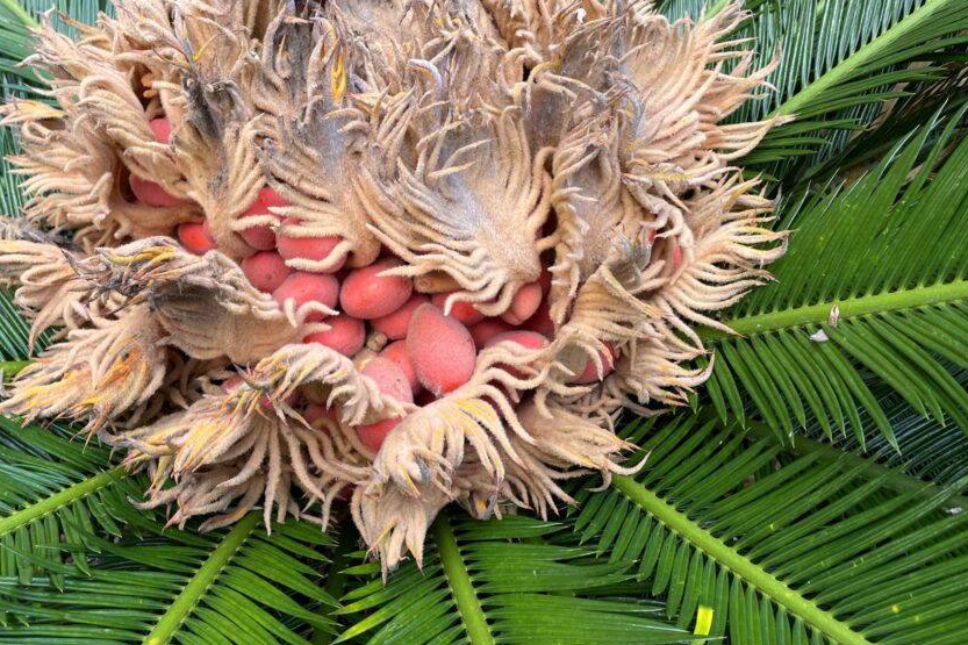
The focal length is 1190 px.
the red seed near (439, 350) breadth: 2.6 centimetres
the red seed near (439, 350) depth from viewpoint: 48.9 centimetres
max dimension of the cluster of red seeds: 21.3 centimetres
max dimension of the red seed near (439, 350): 3.7 centimetres
